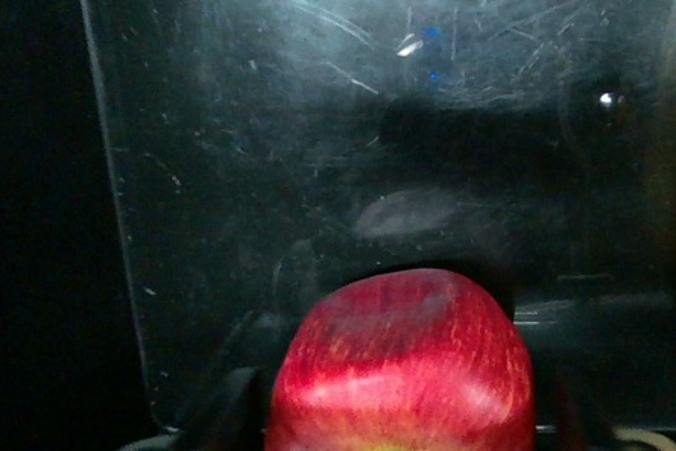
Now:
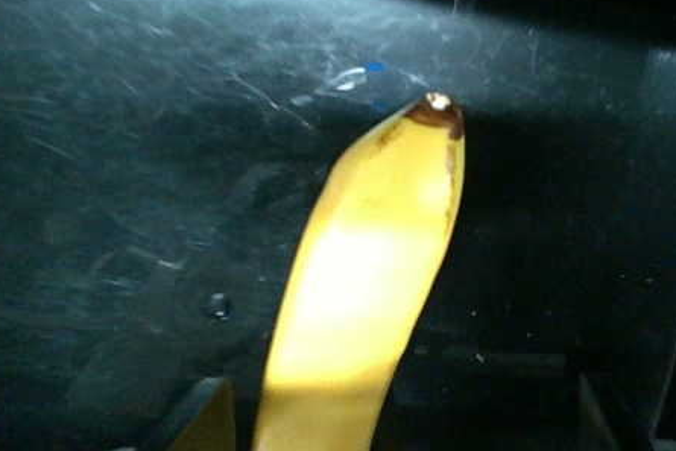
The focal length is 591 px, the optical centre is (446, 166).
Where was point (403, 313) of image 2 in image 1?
out of view
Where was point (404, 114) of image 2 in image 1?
out of view
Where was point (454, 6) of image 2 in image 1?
out of view
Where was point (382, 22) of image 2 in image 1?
out of view
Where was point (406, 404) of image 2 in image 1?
out of view
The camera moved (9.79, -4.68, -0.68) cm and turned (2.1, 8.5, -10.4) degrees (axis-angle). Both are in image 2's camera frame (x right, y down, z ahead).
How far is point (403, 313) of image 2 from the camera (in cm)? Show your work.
In image 1: out of view, so can't triangulate
Estimated depth: about 15.7 cm
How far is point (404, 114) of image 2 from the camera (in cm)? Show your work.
In image 1: out of view, so can't triangulate
Estimated depth: about 15.6 cm
